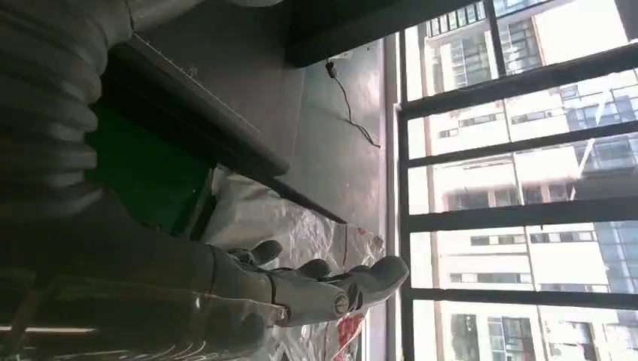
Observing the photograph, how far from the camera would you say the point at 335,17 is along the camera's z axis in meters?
0.36

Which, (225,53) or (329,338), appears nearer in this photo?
(225,53)

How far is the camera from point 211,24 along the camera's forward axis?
0.955ft

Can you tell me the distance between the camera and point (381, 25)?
347mm

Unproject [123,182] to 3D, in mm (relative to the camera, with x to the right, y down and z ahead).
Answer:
(-177, 0, 292)

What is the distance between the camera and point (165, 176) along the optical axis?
33.1 centimetres

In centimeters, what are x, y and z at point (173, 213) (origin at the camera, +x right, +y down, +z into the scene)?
(-15.1, 3.2, 33.5)

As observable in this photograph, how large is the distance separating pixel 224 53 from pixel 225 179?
14.3cm

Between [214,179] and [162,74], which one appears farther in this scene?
[214,179]

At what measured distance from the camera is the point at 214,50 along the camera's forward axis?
0.957ft

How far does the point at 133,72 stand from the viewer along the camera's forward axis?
9.41 inches

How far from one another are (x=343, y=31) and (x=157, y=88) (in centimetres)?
21.4

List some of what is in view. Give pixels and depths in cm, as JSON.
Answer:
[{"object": "parcel", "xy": [301, 241], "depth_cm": 42.1}]

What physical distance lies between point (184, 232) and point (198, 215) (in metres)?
0.03

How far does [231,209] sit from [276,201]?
6.1 centimetres

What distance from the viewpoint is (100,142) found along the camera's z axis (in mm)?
278

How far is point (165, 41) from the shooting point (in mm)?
247

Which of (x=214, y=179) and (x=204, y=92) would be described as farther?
(x=214, y=179)
